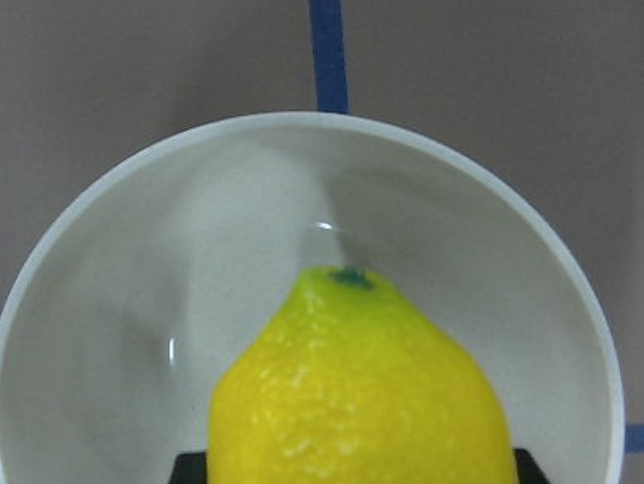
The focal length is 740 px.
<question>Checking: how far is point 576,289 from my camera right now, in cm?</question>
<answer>16.9</answer>
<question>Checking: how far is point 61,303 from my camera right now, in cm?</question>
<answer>19.0</answer>
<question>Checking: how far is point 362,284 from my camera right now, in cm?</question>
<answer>14.7</answer>
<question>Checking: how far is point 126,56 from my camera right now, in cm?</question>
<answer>23.3</answer>
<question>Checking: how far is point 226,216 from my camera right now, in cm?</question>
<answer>22.5</answer>
